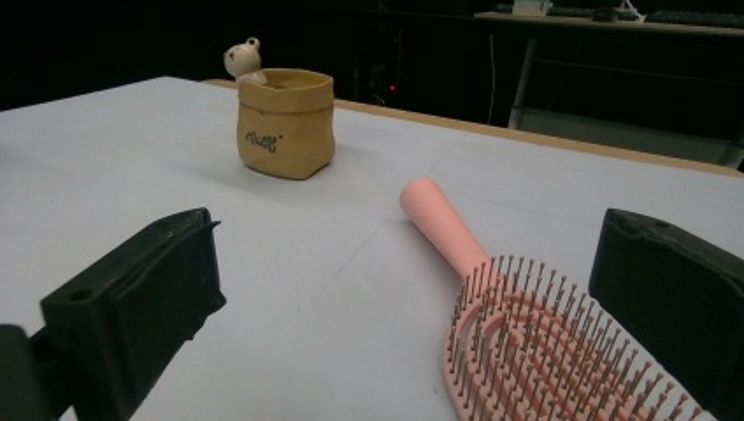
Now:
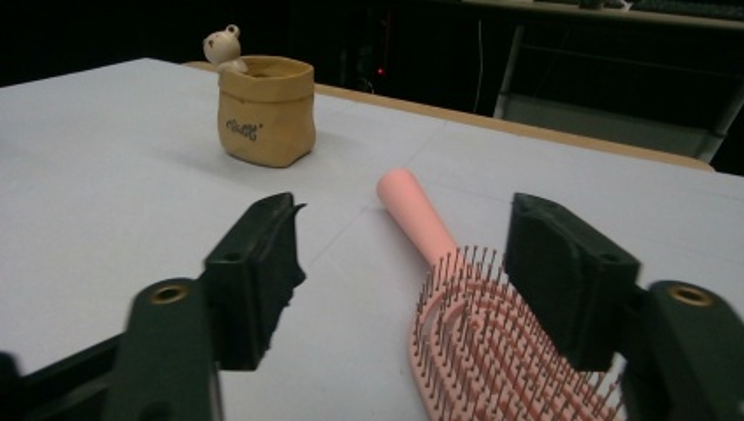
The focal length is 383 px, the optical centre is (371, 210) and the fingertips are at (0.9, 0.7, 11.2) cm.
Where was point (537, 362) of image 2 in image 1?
[586, 382]
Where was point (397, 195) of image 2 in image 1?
[421, 206]
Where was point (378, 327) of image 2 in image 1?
[408, 342]
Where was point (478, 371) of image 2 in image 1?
[521, 390]
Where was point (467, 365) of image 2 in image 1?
[509, 384]
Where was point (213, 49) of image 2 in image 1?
[233, 62]
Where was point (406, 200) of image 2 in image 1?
[431, 211]
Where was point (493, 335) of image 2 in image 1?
[536, 352]
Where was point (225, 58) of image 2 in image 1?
[245, 70]
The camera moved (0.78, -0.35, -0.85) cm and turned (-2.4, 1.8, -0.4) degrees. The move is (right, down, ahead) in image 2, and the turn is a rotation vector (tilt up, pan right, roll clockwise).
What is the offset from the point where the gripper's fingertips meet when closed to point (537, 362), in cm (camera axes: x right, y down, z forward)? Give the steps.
Match in image 1: (586, 382)
Lens distortion: small
With the camera's turn undone = (586, 382) rotated by (2.4, -1.8, 0.4) degrees = (566, 362)
Shift in x = 566 - 537 = 29 px
Pixels from centre = 566 - 371 = 195 px
Depth = (focal length · move right - pixels from centre · move ahead) / shift = (383 · 0.78 - 195 · (-0.85)) / 29 = (298.74 - (-165.75)) / 29 = 464.49 / 29 = 16.0 cm
Right of the camera = (x - centre x) · depth / focal length = (537 - 371) · 16.0 / 383 = 6.9 cm
Down from the camera = (y - centre y) · depth / focal length = (362 - 210) · 16.0 / 383 = 6.3 cm
Offset = (right, down, depth) - fingertips = (6.9, 6.3, 16.0) - (0.9, 0.7, 11.2) = (6.0, 5.6, 4.8) cm
Would the fingertips close on that exact spot? no
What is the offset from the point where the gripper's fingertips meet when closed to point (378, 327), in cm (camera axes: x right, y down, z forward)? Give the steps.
Match in image 1: (408, 342)
Lens distortion: small
With the camera's turn undone = (408, 342) rotated by (2.4, -1.8, 0.4) degrees = (395, 324)
Shift in x = 395 - 378 = 17 px
Pixels from centre = 395 - 371 = 24 px
Depth = (focal length · move right - pixels from centre · move ahead) / shift = (383 · 0.78 - 24 · (-0.85)) / 17 = (298.74 - (-20.4)) / 17 = 319.14 / 17 = 18.8 cm
Right of the camera = (x - centre x) · depth / focal length = (378 - 371) · 18.8 / 383 = 0.3 cm
Down from the camera = (y - centre y) · depth / focal length = (327 - 210) · 18.8 / 383 = 5.7 cm
Offset = (right, down, depth) - fingertips = (0.3, 5.7, 18.8) - (0.9, 0.7, 11.2) = (-0.6, 5.0, 7.6) cm
Would the fingertips close on that exact spot? no
